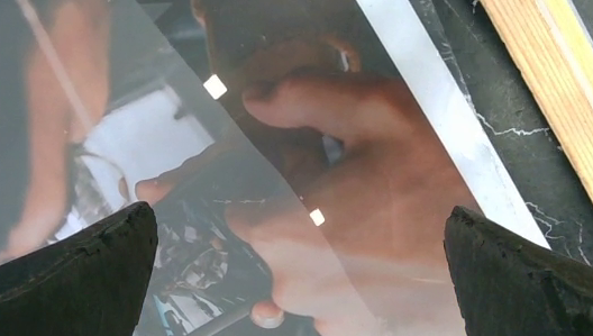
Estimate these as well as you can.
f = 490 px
The distance from the surface at column 324, row 297 to the surface at column 7, row 116 is 6.9 inches.
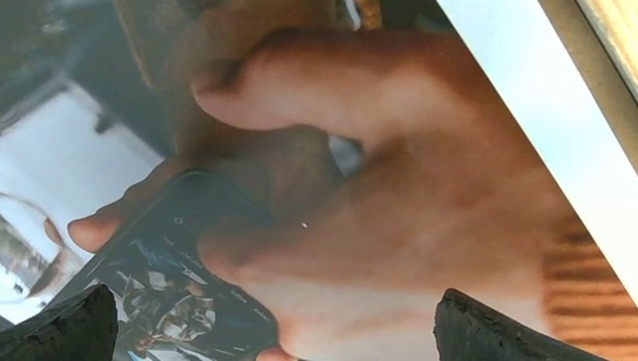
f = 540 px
The distance from the surface at column 279, row 131 to the surface at column 621, row 324 is 4.7 inches.
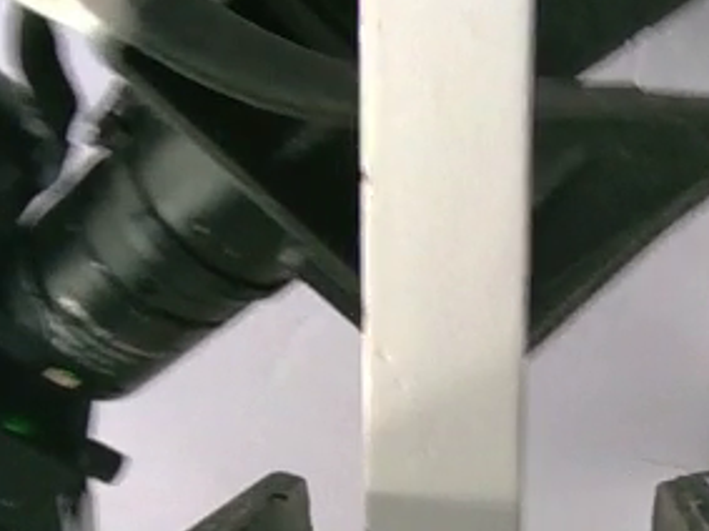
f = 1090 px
The distance from the surface at column 111, row 507 to the surface at column 612, row 36 is 23.5 inches.
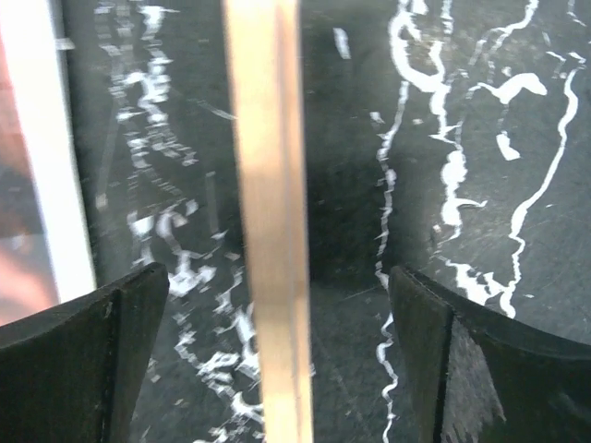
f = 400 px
The distance from the surface at column 280, row 241 to the surface at column 480, row 136 is 3.3 inches.
